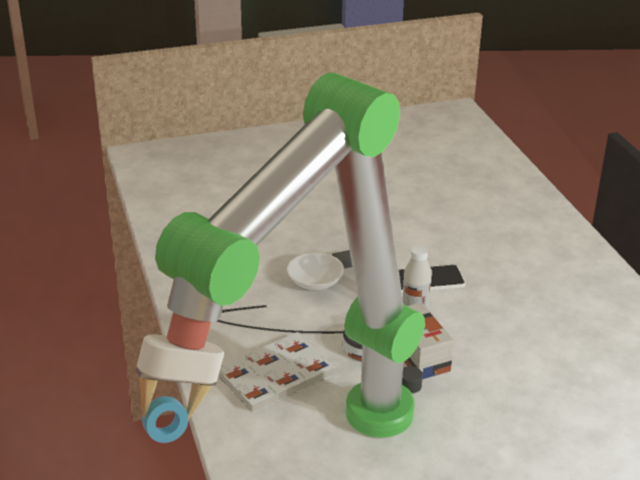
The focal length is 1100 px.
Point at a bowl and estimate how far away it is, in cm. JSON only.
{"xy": [315, 270], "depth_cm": 216.8}
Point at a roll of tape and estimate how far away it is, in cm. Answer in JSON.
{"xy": [174, 427], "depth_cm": 137.4}
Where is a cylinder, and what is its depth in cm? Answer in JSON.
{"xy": [412, 378], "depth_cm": 186.5}
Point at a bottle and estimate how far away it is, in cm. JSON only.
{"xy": [417, 278], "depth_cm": 197.4}
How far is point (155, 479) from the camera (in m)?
2.89
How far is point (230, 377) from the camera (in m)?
1.88
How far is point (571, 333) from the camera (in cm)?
201.8
